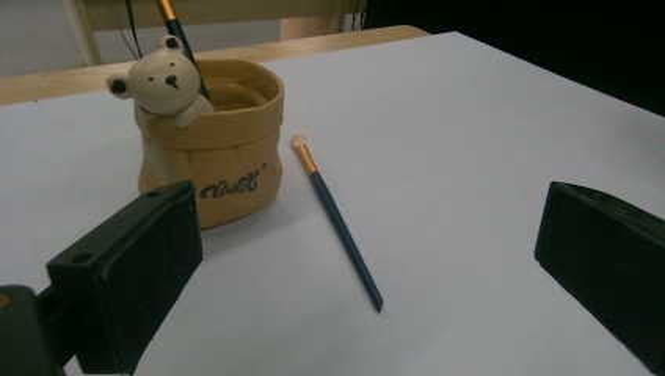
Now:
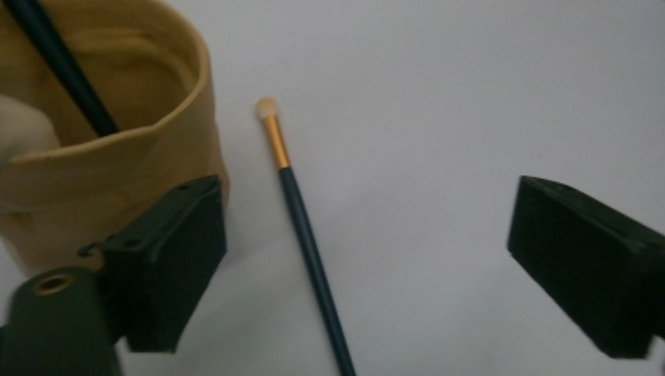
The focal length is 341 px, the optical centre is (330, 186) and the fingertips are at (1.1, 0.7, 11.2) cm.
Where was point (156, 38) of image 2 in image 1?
[246, 82]
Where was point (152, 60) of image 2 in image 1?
[241, 97]
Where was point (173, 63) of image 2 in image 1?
[254, 96]
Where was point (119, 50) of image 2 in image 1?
[223, 91]
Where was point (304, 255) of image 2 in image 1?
[333, 223]
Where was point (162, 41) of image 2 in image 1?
[250, 84]
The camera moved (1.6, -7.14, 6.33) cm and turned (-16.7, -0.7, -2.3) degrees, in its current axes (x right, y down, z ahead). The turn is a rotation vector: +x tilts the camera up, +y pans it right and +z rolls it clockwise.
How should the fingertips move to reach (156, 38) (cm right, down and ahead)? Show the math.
Same point in image 1: (246, 82)
Lens distortion: small
With the camera's turn undone = (246, 82) rotated by (16.7, 0.7, 2.3) degrees = (245, -44)
Shift in x = 245 - 156 = 89 px
Pixels from centre = 245 - 330 = -85 px
Depth = (focal length * move right - pixels from centre * move ahead) / shift = (341 * 1.6 - (-85) * 6.33) / 89 = (545.6 - (-538.05)) / 89 = 1083.65 / 89 = 12.2 cm
Right of the camera = (x - centre x) * depth / focal length = (156 - 330) * 12.2 / 341 = -6.2 cm
Down from the camera = (y - centre y) * depth / focal length = (38 - 186) * 12.2 / 341 = -5.3 cm
Offset = (right, down, depth) - fingertips = (-6.2, -5.3, 12.2) - (1.1, 0.7, 11.2) = (-7.3, -6.0, 1.0) cm
If I closed now, would that point be between the fingertips? no
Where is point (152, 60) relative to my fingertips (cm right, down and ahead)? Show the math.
Same point in image 1: (241, 97)
Lens distortion: small
With the camera's turn undone = (241, 97) rotated by (16.7, 0.7, 2.3) degrees = (240, -25)
Shift in x = 240 - 152 = 88 px
Pixels from centre = 240 - 330 = -90 px
Depth = (focal length * move right - pixels from centre * move ahead) / shift = (341 * 1.6 - (-90) * 6.33) / 88 = (545.6 - (-569.7)) / 88 = 1115.3 / 88 = 12.7 cm
Right of the camera = (x - centre x) * depth / focal length = (152 - 330) * 12.7 / 341 = -6.6 cm
Down from the camera = (y - centre y) * depth / focal length = (60 - 186) * 12.7 / 341 = -4.7 cm
Offset = (right, down, depth) - fingertips = (-6.6, -4.7, 12.7) - (1.1, 0.7, 11.2) = (-7.7, -5.4, 1.5) cm
If I closed now, would that point be between the fingertips? no
